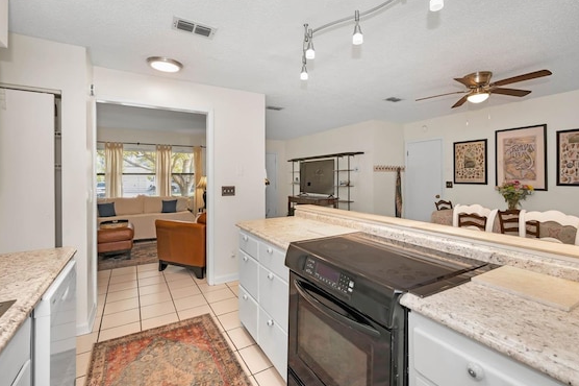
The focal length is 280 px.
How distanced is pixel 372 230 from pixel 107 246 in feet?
13.4

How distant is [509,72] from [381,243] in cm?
264

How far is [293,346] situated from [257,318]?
556 mm

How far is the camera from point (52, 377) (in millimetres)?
1173

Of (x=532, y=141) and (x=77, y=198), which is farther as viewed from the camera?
(x=532, y=141)

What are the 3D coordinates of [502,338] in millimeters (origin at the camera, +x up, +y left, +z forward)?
(-356, -524, 645)

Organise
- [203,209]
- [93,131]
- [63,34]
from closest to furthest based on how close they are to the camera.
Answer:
[63,34], [93,131], [203,209]

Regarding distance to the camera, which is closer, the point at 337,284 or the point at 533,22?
the point at 337,284

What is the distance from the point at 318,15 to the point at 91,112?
2209mm

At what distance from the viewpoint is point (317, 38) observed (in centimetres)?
213

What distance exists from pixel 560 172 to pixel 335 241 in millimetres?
3769

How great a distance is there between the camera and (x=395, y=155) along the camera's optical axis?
5.35 metres

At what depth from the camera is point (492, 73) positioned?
2.76 metres

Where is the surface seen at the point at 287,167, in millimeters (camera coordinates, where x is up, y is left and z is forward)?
(737, 10, 7955)

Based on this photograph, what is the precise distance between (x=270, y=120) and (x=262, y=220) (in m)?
3.29

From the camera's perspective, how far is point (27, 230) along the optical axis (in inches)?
86.7

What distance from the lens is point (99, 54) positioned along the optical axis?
8.27ft

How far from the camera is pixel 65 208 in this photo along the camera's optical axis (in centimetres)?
235

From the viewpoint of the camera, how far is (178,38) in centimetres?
223

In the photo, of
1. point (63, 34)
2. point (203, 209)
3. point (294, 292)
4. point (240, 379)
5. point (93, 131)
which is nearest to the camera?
point (294, 292)

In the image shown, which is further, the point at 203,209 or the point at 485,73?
the point at 203,209

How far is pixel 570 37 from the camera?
2.01 metres

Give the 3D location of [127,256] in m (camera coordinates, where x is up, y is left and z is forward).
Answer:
(-1.01, 2.57, 4.63)
